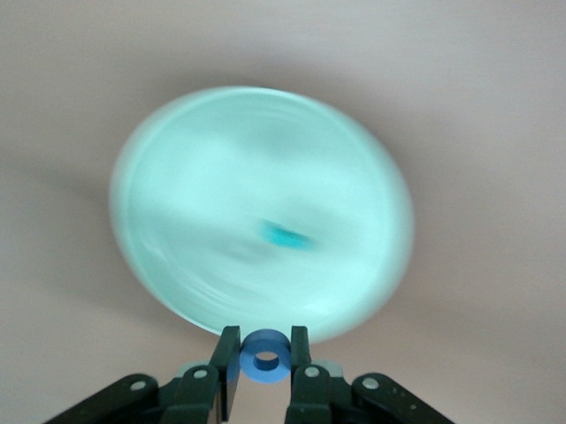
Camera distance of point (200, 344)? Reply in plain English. Point (200, 344) appears at a camera distance of 0.322 metres.
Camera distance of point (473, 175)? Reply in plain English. Point (473, 175) appears at a camera distance of 0.233 metres.
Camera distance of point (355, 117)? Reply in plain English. Point (355, 117) appears at a camera distance of 0.222 metres.
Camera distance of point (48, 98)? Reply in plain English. Point (48, 98) appears at a camera distance of 0.232 metres.
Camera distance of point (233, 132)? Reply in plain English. Point (233, 132) appears at a camera distance of 0.225 metres.
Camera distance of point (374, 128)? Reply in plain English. Point (374, 128) appears at a camera distance of 0.224 metres.
